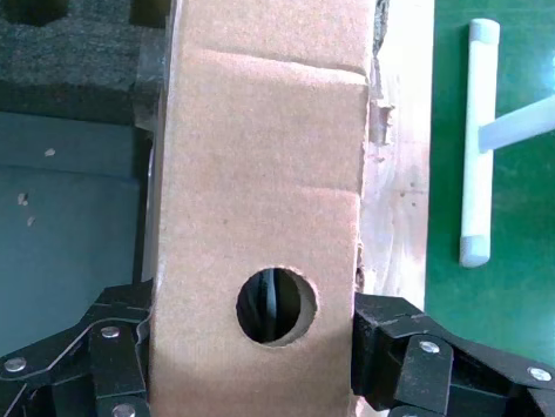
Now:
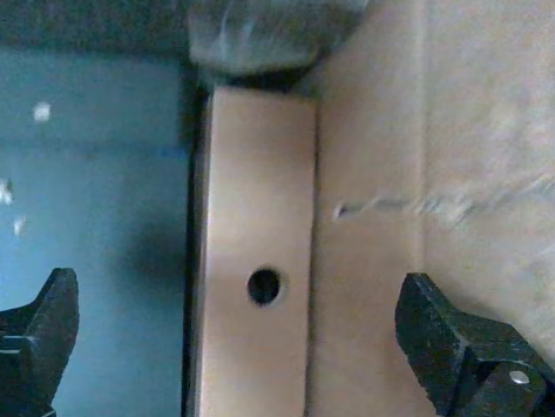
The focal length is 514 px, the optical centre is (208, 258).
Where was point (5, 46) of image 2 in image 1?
[30, 115]
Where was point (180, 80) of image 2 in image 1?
[132, 139]
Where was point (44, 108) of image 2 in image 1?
[51, 152]
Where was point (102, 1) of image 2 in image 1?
[86, 97]
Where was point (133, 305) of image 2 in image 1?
[97, 276]
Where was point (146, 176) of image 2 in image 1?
[110, 195]
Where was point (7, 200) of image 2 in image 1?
[24, 205]
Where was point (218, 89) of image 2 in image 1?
[152, 146]
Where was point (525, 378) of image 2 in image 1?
on the gripper
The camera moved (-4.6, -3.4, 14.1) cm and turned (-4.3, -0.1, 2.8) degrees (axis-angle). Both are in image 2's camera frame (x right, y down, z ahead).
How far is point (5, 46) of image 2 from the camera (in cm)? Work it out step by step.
Same point in image 1: (30, 115)
Lens distortion: small
Without the rotation = (30, 115) rotated by (4.3, 0.1, -2.8) degrees = (19, 82)
Disparity in y = 82 − 46 = 36 px
Pixels from centre = 82 − 258 = -176 px
Depth = (focal length × move down − pixels from centre × move ahead) / disparity = (514 × (-3.4) − (-176) × 14.1) / 36 = (-1747.6 − (-2481.6)) / 36 = 734 / 36 = 20.4 cm
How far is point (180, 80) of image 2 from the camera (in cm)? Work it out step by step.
Same point in image 1: (132, 139)
Lens distortion: small
Without the rotation = (132, 139) rotated by (4.3, 0.1, -2.8) degrees = (125, 102)
Disparity in x = 125 − 180 = -55 px
Pixels from centre = 125 − 208 = -83 px
Depth = (focal length × move right − pixels from centre × move ahead) / disparity = (514 × (-4.6) − (-83) × 14.1) / (-55) = (-2364.4 − (-1170.3)) / (-55) = -1194.1 / (-55) = 21.7 cm
